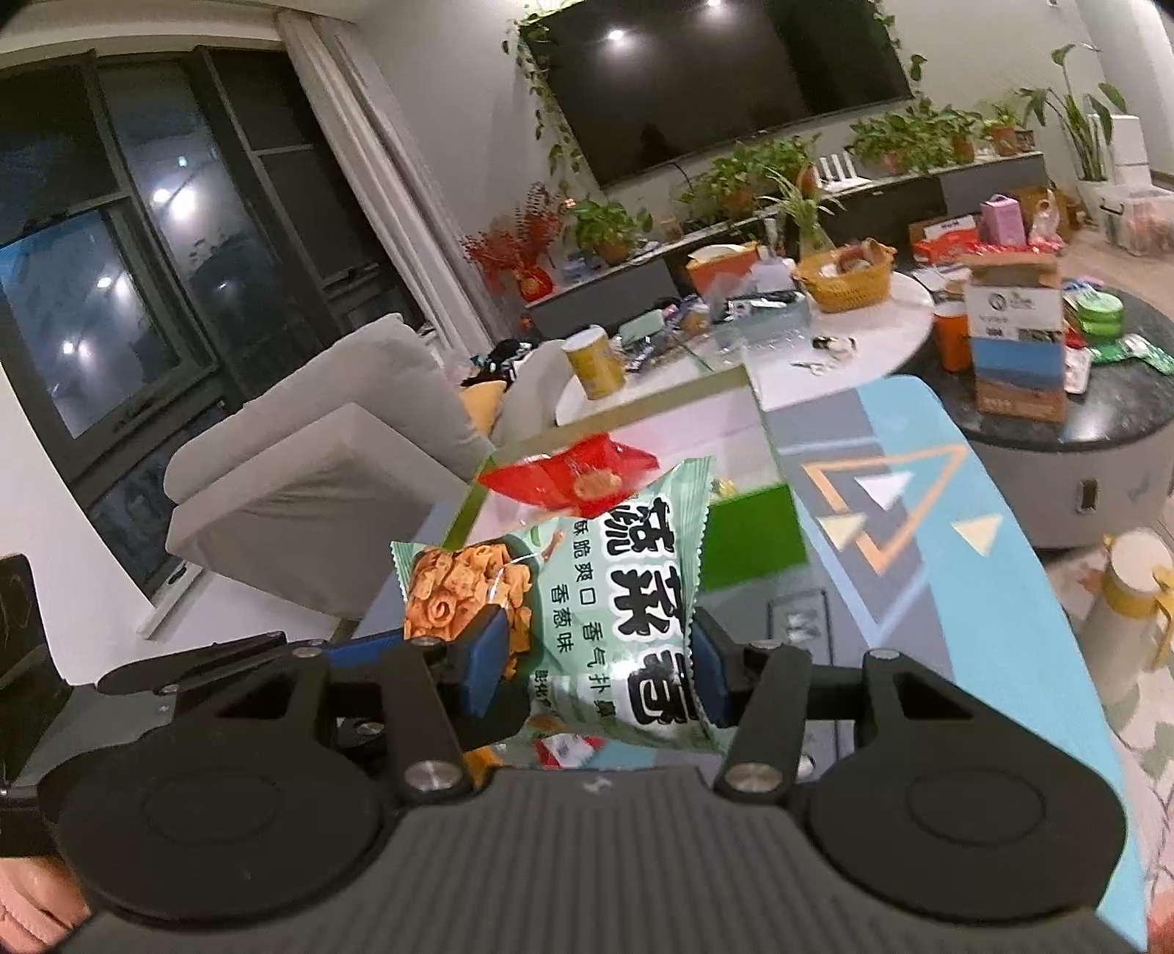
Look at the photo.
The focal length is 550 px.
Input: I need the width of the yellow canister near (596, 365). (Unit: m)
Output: 0.084
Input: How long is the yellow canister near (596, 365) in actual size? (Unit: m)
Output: 0.135
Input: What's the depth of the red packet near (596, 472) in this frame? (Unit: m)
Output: 0.453
